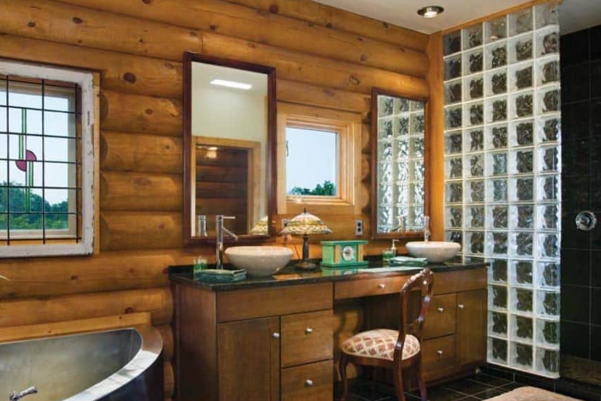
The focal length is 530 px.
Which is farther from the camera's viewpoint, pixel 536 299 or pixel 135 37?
pixel 536 299

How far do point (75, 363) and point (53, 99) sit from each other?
136cm

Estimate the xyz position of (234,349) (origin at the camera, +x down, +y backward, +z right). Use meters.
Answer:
(0.75, -2.66, -0.34)

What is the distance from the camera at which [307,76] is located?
3.71m

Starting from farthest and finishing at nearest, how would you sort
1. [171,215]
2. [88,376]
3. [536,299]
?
[536,299], [171,215], [88,376]

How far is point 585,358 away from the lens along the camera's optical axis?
4.32 metres

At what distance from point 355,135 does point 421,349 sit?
159 cm

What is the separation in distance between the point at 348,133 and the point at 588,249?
2.23 meters

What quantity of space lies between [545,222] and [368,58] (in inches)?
68.4

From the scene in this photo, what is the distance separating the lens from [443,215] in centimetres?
430

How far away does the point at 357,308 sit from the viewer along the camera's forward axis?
3.84m

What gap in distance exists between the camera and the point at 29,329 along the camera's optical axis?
8.19 feet

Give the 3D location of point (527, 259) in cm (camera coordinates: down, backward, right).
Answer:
(41, -374, 159)

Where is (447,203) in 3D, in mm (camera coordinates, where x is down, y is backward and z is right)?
(25, -4272, 1173)

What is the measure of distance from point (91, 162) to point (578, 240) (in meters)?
3.81

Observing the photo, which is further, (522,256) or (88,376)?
(522,256)

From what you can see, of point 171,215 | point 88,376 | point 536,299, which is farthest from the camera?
point 536,299

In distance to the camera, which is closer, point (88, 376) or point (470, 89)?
point (88, 376)

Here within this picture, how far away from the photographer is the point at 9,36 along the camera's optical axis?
2624 mm

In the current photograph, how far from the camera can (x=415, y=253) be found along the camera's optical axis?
12.9ft

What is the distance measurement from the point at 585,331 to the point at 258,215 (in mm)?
2929

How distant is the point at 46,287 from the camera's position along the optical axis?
2.66 m

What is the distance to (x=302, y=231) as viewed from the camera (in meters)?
3.32
